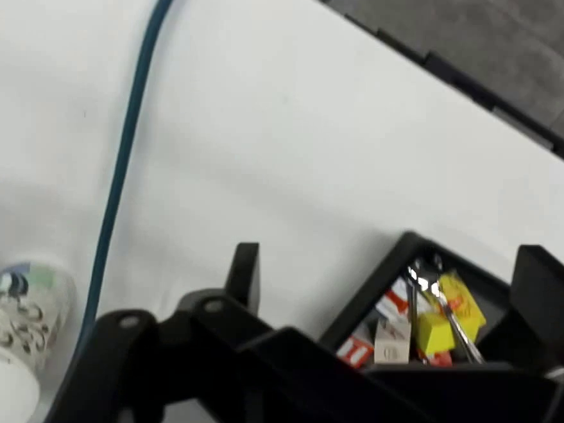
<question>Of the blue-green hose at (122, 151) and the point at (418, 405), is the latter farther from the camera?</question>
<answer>No</answer>
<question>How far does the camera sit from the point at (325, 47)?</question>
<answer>About 33.7 cm</answer>
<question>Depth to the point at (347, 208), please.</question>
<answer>About 39.4 cm</answer>
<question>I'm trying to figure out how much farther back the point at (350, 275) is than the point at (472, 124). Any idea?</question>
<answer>About 5.7 cm</answer>
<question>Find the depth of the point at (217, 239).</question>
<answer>About 40.2 cm</answer>
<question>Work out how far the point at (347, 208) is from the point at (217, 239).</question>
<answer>About 11.3 cm</answer>
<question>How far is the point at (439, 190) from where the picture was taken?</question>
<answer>About 39.0 cm</answer>
